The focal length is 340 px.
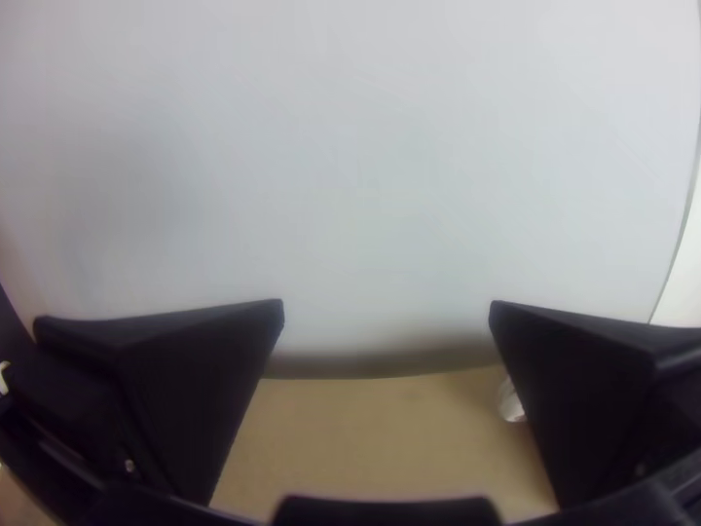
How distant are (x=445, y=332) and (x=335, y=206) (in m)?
0.325

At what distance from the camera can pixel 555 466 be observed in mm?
62

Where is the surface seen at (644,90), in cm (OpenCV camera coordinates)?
(45.8, -26.0, 31.7)

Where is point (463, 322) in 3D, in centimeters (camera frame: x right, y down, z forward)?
(21.1, 11.7, 60.1)

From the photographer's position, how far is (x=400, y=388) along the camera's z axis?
49.4cm

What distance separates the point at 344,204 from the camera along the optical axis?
19.34 inches

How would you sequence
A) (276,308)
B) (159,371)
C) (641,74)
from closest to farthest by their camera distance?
(159,371) < (276,308) < (641,74)

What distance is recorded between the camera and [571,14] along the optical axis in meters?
0.285

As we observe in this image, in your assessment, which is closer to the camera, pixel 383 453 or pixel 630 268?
pixel 383 453

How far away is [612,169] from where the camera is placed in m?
0.402

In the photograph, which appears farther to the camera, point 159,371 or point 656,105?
point 656,105

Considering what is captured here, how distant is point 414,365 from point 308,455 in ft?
1.085

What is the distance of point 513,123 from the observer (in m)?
0.393

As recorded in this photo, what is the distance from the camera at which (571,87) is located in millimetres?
347

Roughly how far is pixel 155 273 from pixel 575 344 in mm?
727

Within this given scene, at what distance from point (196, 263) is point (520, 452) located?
2.016 feet

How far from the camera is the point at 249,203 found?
50.6 centimetres

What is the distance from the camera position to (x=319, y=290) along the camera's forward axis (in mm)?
587

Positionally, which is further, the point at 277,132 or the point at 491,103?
the point at 277,132

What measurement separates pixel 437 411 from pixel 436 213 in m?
0.296

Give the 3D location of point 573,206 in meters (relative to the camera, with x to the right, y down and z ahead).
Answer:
(0.360, -0.084, 0.448)

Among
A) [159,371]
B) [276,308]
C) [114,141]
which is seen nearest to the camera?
[159,371]

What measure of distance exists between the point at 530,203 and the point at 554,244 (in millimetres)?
99
